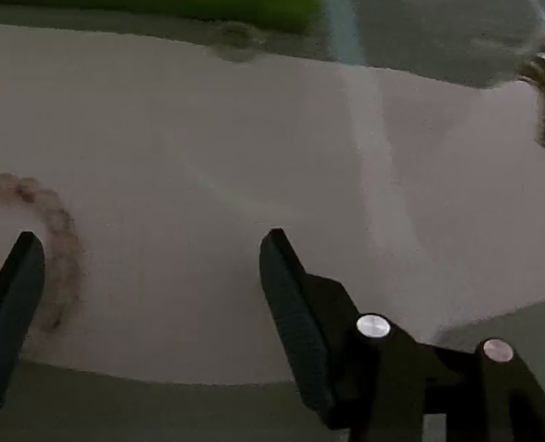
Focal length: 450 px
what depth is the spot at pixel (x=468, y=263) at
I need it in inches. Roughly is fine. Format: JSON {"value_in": 6}
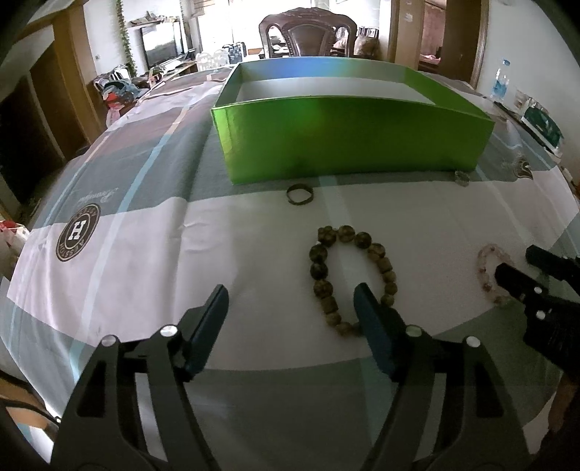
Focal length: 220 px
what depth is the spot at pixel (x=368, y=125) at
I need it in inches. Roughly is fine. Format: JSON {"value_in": 6}
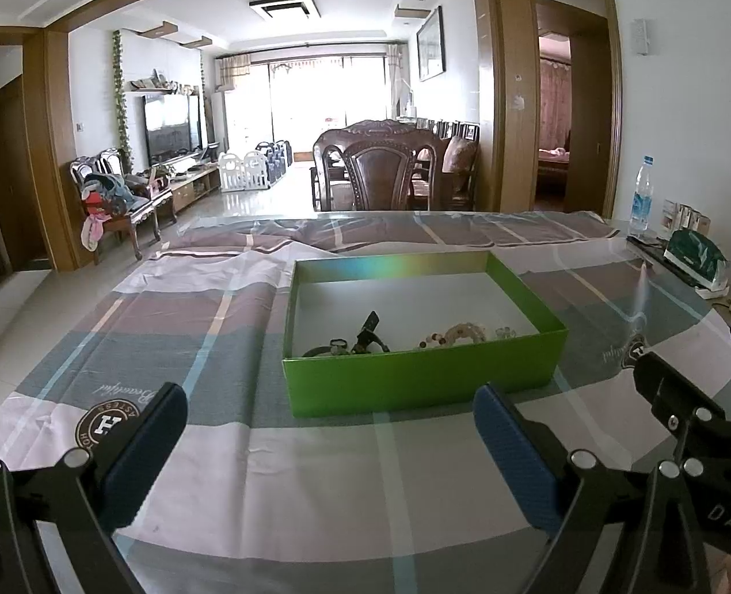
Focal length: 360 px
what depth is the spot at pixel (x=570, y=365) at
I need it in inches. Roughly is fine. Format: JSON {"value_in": 15}
